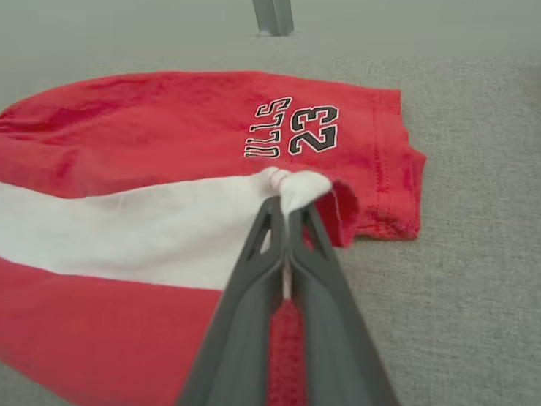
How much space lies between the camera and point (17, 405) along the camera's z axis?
0.174m

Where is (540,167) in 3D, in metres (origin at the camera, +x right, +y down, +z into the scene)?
(0.152, -0.020, 0.198)

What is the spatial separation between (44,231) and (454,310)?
193 millimetres

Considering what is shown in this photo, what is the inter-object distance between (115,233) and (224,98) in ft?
0.446

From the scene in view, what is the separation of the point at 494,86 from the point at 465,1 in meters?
0.425

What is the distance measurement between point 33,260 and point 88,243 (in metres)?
0.027

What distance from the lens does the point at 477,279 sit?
0.545 feet

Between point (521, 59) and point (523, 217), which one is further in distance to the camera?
point (521, 59)

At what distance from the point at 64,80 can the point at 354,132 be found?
335 mm

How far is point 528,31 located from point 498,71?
8.3 centimetres

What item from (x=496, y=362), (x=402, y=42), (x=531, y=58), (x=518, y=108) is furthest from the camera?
(x=402, y=42)

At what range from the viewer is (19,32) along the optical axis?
34.52 inches

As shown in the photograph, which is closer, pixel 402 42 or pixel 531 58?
pixel 531 58

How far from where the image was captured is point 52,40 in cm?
86.7

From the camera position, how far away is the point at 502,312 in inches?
6.13

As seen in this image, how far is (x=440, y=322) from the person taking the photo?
0.158m

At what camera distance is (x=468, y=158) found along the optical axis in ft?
0.691

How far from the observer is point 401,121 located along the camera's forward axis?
21.8 cm

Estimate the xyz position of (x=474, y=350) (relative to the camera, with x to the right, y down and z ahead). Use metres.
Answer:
(0.084, 0.060, 0.149)

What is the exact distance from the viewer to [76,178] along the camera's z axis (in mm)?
186

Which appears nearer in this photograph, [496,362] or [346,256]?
[496,362]

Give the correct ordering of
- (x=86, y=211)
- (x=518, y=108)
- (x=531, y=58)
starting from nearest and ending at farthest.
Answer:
1. (x=86, y=211)
2. (x=518, y=108)
3. (x=531, y=58)

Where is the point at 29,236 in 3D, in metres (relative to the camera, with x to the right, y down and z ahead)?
(-0.116, 0.016, 0.174)
